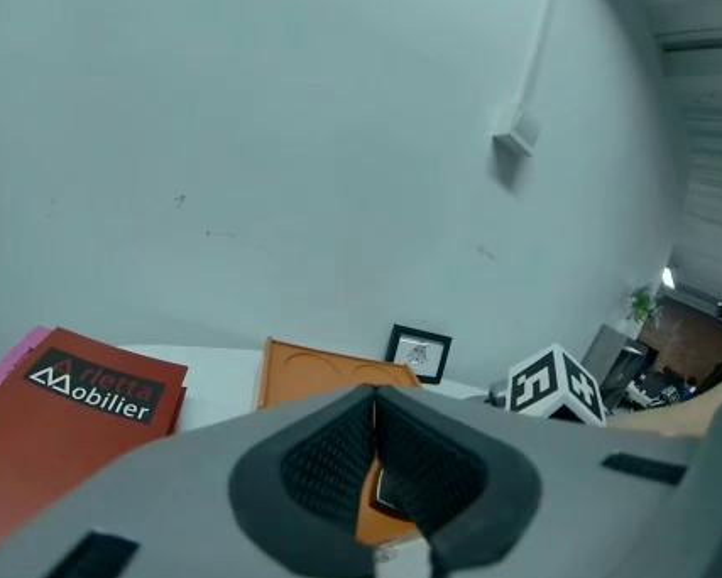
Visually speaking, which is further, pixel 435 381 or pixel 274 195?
pixel 435 381

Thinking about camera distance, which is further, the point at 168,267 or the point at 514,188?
the point at 514,188

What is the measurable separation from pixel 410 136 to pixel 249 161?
0.271 m

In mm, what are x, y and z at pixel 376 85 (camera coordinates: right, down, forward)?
(24, -332, 341)

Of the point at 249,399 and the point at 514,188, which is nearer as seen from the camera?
the point at 249,399

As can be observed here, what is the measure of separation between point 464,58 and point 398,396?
56.9 cm

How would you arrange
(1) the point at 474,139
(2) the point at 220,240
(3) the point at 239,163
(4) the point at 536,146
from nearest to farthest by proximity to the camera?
(3) the point at 239,163 < (2) the point at 220,240 < (1) the point at 474,139 < (4) the point at 536,146

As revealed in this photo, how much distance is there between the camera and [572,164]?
52.1 cm

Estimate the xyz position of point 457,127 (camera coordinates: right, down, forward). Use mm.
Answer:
(182, -301, 405)

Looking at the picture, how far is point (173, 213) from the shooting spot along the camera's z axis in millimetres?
335

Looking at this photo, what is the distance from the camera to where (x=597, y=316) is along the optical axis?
866 millimetres

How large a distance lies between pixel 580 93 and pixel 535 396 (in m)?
0.814

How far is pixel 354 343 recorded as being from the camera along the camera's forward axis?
0.521m

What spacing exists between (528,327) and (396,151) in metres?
0.646

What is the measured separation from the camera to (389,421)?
95 millimetres

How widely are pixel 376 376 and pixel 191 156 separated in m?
0.444

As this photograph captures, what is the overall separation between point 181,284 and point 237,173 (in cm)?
20.8

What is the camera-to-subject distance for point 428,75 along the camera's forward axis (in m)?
0.352

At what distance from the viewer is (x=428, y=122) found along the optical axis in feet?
1.274

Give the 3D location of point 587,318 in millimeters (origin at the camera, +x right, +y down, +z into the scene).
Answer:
(911, 140, 831)

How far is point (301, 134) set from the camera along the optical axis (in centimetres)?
34.5

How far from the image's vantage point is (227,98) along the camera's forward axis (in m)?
0.293

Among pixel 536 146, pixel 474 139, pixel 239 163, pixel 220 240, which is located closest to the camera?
pixel 239 163
